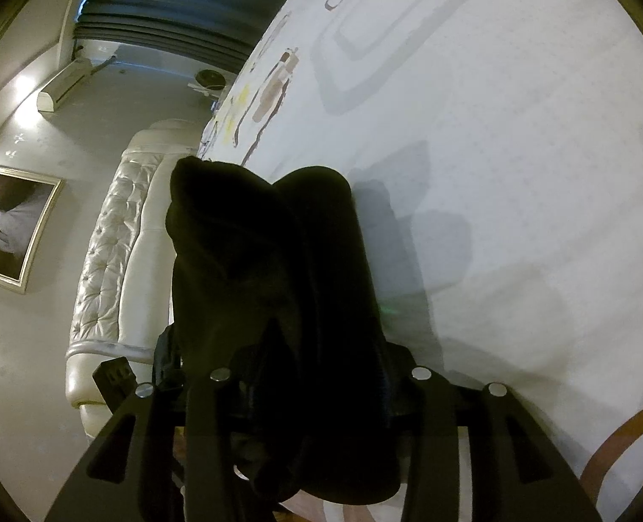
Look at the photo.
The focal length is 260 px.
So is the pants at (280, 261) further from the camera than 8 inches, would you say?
no
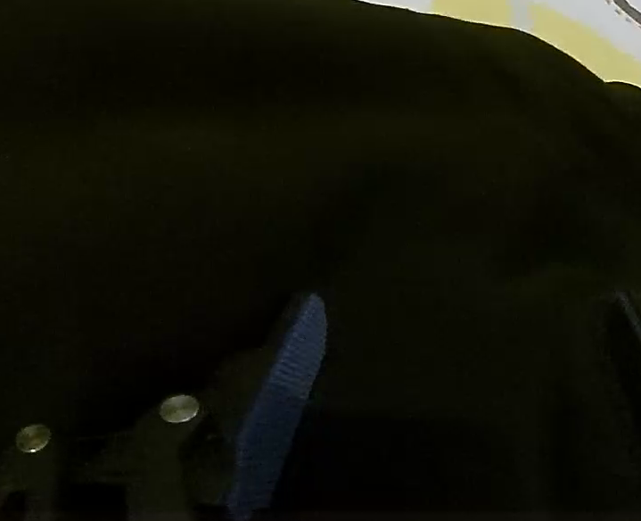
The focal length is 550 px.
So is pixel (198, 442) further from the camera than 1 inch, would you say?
yes
